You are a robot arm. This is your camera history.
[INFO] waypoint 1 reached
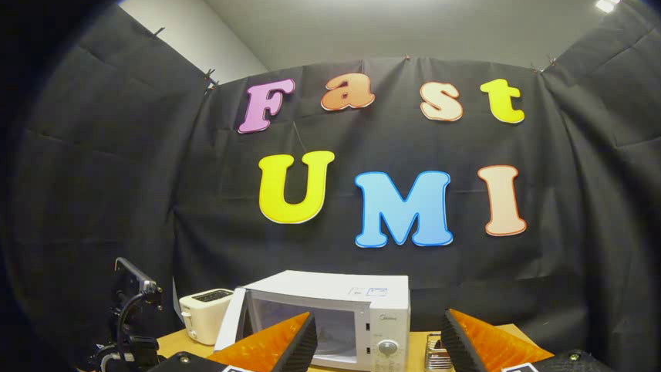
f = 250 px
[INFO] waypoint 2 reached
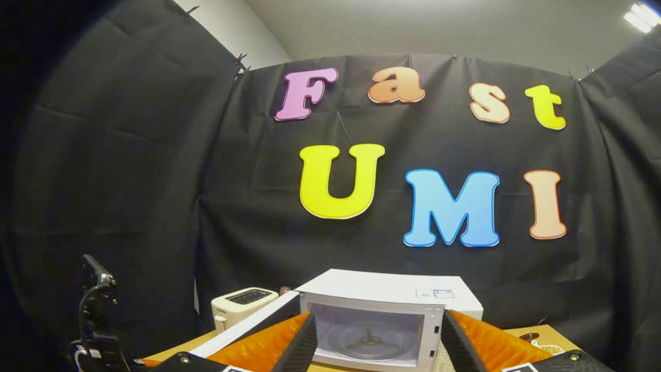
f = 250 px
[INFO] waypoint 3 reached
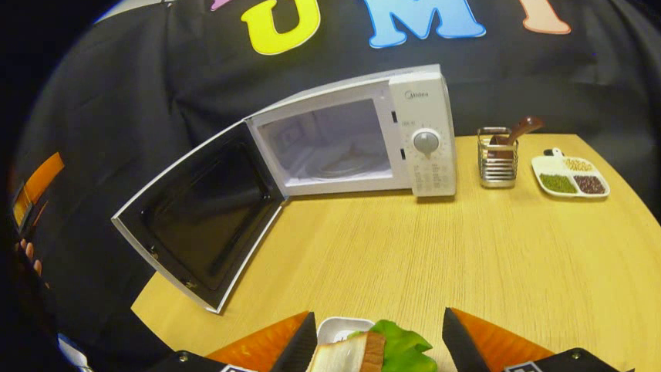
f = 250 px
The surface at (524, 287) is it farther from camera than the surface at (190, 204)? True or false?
False
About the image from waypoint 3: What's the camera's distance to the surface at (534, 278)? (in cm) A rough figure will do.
20 centimetres
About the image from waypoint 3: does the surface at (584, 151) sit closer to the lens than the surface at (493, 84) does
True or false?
True
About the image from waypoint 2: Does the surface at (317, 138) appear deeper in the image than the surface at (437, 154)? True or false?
True
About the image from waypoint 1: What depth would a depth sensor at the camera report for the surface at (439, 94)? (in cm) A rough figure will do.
94 centimetres
